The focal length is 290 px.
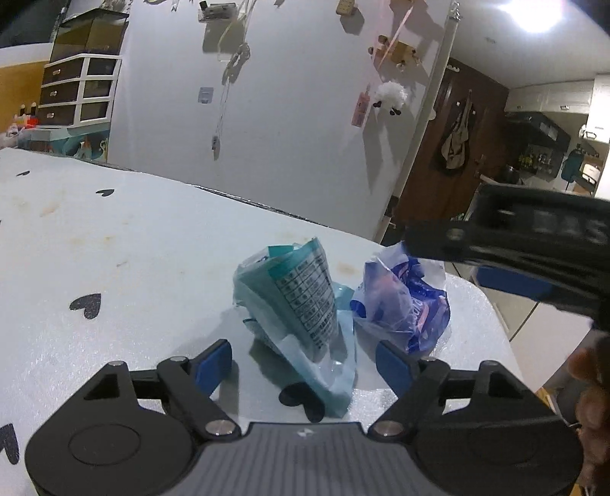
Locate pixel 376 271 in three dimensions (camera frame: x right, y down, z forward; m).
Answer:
(0.048, -0.005, 0.185)

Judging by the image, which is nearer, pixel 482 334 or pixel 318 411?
pixel 318 411

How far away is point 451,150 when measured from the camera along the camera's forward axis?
7.726 ft

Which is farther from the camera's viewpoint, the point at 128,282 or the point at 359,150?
the point at 359,150

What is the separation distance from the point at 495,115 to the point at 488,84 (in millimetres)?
344

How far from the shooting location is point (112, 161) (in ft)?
3.05

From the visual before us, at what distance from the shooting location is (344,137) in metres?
0.75

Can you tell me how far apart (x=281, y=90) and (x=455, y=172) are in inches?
95.65

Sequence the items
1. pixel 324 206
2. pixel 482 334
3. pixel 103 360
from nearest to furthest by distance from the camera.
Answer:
pixel 103 360
pixel 482 334
pixel 324 206

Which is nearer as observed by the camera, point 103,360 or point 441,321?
point 103,360

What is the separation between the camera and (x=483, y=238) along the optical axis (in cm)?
7.7

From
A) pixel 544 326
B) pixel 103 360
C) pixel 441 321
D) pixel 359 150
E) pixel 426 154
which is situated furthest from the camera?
pixel 426 154

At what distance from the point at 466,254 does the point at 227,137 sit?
90.7 cm

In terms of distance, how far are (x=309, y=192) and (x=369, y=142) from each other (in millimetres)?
243

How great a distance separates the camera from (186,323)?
0.575ft

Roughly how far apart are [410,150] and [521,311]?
1.28 metres

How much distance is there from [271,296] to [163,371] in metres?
0.07

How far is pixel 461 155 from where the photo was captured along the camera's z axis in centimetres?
235.6

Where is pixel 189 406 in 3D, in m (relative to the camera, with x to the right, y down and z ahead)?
(-0.032, 0.036, 0.069)

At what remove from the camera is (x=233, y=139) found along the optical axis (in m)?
0.82

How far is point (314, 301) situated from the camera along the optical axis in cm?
15.0

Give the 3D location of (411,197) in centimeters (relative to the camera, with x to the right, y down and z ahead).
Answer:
(109.7, -83.1, 269.0)

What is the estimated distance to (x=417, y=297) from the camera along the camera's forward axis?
218 millimetres
